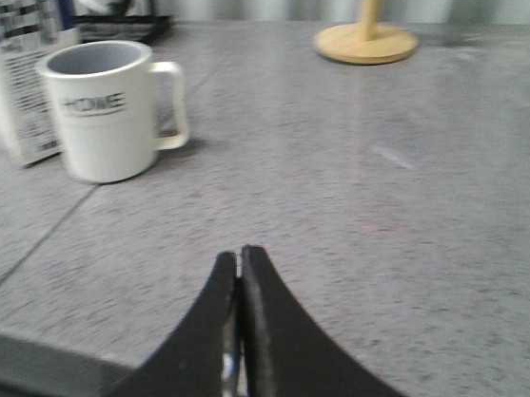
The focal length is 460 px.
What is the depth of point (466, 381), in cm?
21.6
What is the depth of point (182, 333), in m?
0.078
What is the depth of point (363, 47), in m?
0.587
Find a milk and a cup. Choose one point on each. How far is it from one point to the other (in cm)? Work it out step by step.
Milk: at (16, 65), depth ≈ 37.8 cm
Cup: at (106, 113), depth ≈ 34.6 cm
Difference across the image ≈ 9.1 cm
Depth difference = 37.8 - 34.6 = 3.2 cm
Distance = √(difference across the image² + depth difference²) = √(9.1² + 3.2²) = 9.6 cm
